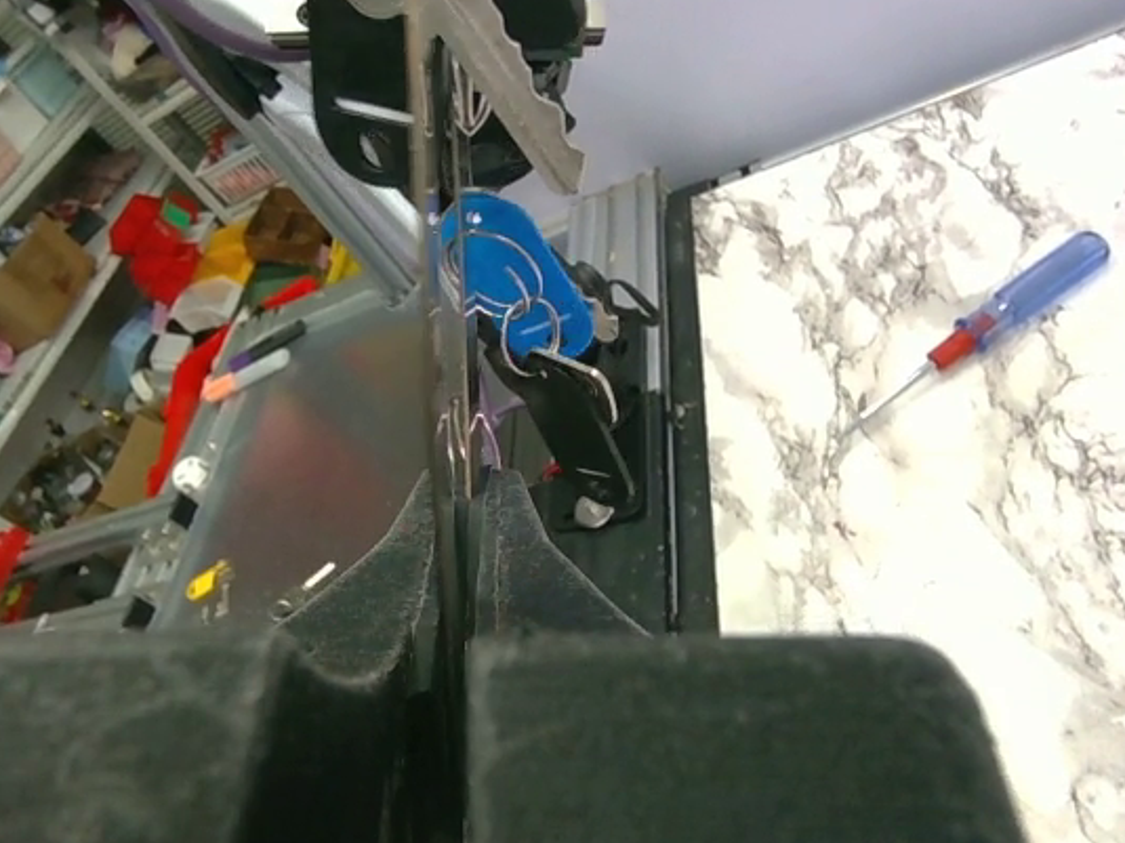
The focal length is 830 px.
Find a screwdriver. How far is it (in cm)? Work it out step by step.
Location: (1086, 251)
Edge pixels: (858, 415), (1104, 242)
Apparent size = √((1104 - 858)² + (415 - 242)²) = 301 px
Real size ≈ 17.1 cm
Distance = focal length · real size / apparent size = 830 · 17.1 / 301 = 47.2 cm
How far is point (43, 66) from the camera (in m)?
2.33
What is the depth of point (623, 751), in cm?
3.0
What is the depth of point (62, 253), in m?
2.22
